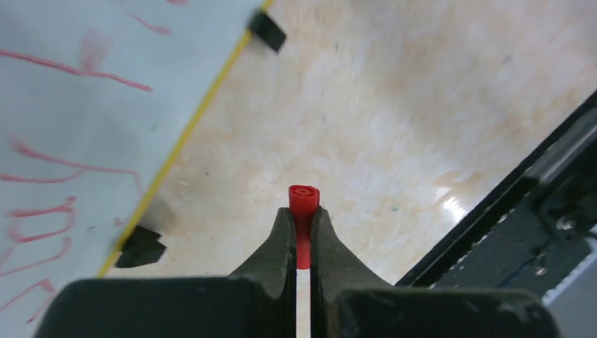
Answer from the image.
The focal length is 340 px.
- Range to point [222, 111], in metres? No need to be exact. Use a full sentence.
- Along the camera's viewing axis, point [222, 111] is 0.23 metres out.
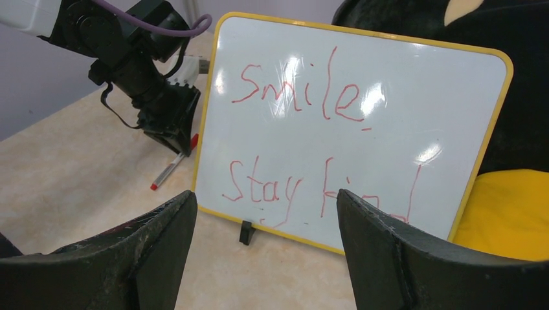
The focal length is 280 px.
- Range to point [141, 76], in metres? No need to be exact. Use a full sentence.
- Along the camera's viewing axis, point [141, 76] is 0.37 metres out.
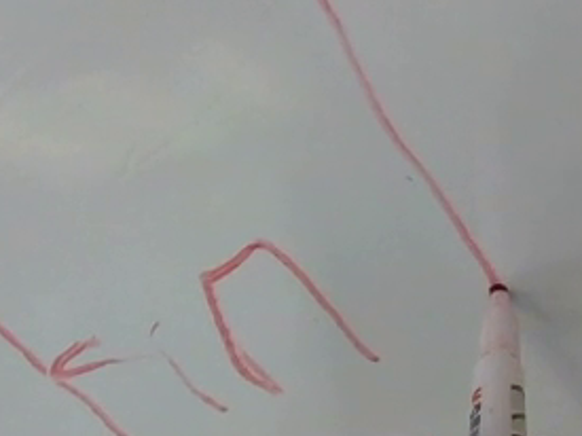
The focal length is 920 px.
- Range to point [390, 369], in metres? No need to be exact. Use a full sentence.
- Along the camera's viewing axis, point [390, 369] is 0.22 metres out.
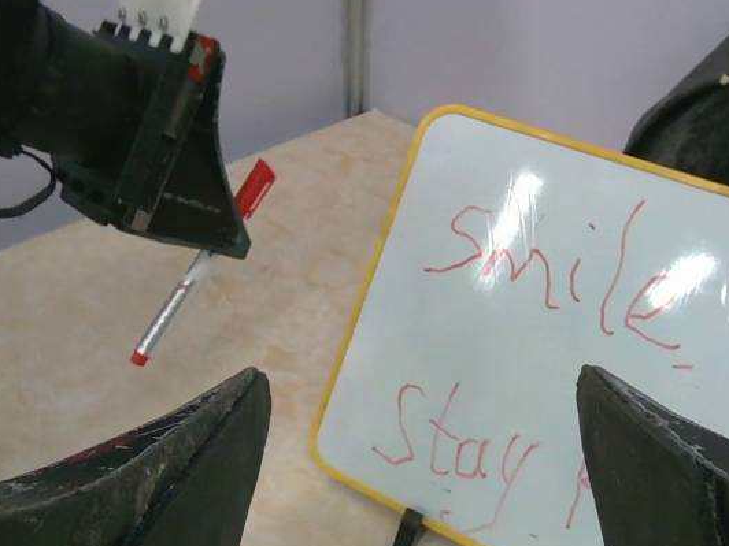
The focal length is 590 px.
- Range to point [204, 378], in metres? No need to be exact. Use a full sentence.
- Along the camera's viewing axis, point [204, 378] is 0.54 metres out.
